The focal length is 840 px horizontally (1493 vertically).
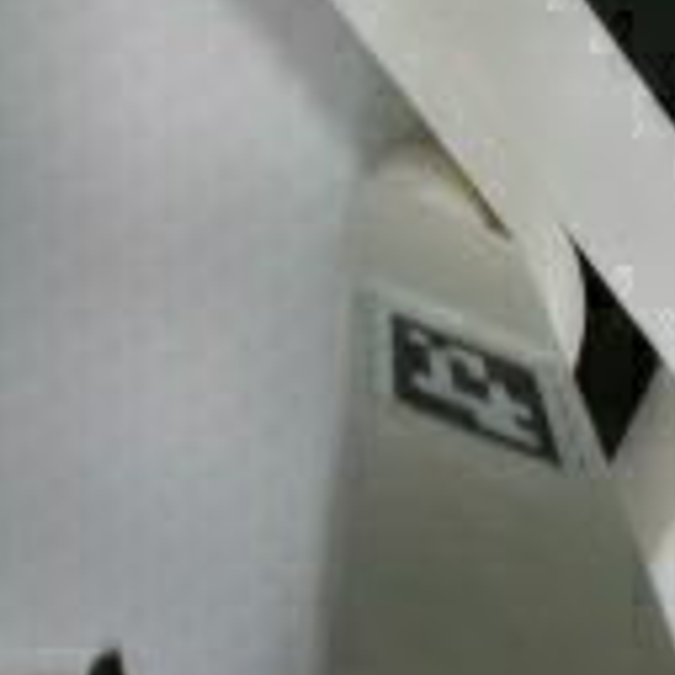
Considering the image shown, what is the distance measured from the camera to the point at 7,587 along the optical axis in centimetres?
20.1

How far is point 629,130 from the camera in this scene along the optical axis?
6.01 inches

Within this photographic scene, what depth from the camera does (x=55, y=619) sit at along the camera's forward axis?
0.20 m

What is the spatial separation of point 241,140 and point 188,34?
1.6 centimetres

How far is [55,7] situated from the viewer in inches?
6.99

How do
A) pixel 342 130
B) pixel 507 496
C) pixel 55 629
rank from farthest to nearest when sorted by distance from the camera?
pixel 55 629
pixel 342 130
pixel 507 496

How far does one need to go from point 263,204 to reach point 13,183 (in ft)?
0.17

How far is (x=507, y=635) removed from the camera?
0.07 meters

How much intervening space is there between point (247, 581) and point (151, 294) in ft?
0.14

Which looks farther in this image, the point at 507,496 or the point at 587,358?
the point at 587,358

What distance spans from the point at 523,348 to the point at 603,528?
1.33 inches

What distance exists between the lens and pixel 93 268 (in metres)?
0.19

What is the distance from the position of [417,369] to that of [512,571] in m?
0.03

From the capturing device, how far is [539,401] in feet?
0.35

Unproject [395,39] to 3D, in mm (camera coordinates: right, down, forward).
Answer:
(11, -30, 151)

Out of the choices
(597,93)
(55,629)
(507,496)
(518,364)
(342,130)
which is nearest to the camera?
(507,496)

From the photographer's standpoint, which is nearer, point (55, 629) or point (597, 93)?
point (597, 93)

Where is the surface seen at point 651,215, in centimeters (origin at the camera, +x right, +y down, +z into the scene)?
(6.0, -1.3, 15.6)

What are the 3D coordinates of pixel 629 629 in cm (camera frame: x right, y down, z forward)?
(2.6, 1.5, 7.3)

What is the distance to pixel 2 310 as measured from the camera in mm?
189

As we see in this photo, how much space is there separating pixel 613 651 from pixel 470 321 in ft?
0.17

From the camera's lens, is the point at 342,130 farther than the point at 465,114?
Yes

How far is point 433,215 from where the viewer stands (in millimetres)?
154
